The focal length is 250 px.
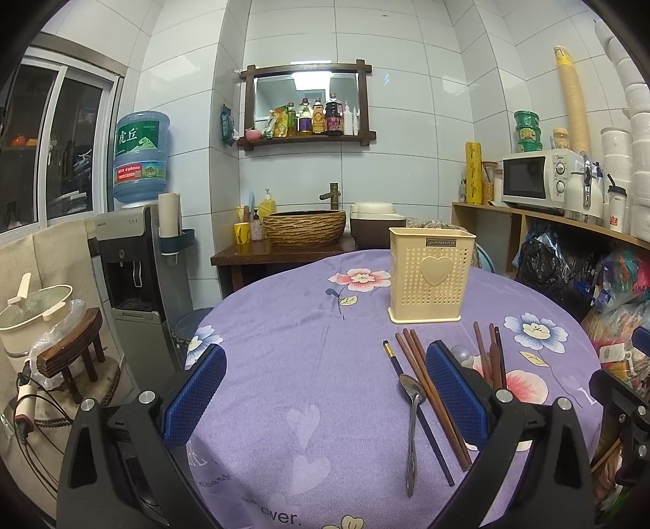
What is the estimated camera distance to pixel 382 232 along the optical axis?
92.8 centimetres

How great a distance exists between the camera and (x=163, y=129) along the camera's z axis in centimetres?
74.3

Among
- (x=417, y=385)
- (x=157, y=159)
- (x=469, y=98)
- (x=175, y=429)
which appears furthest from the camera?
(x=469, y=98)

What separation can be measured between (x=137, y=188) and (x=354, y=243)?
0.944 meters

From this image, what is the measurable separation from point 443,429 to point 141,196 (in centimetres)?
111.7

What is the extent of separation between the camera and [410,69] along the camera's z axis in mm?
1108

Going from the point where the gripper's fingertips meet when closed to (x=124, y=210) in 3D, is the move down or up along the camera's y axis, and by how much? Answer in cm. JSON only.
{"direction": "up", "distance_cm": 27.0}

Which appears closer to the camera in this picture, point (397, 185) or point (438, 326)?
point (438, 326)

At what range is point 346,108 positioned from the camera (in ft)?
3.743

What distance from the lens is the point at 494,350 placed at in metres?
0.294

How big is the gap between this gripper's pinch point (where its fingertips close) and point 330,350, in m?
0.224

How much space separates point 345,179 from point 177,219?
0.910 m

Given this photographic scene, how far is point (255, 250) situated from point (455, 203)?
1.166m

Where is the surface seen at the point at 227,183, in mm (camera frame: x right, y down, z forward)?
(-497, -452, 1136)

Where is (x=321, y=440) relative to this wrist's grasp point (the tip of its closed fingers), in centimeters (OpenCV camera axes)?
(-0.4, 12.2, 6.7)

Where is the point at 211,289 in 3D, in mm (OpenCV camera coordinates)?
(-532, 77, 1072)

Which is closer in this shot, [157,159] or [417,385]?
[417,385]

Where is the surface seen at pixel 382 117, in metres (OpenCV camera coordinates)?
(0.329, -0.902, 1.218)

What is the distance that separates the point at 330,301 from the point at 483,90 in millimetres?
1589

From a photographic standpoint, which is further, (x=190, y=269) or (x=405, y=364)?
(x=190, y=269)

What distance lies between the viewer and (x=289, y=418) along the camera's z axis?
225mm

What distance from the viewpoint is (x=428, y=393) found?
241mm

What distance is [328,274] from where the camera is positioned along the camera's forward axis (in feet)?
2.157

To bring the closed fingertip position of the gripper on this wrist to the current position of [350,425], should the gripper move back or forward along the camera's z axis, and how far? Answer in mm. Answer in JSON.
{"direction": "forward", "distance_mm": 84}

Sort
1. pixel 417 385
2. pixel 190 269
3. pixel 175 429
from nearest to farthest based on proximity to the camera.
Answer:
pixel 175 429, pixel 417 385, pixel 190 269

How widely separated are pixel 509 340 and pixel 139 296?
1.157 metres

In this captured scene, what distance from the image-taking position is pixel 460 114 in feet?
3.907
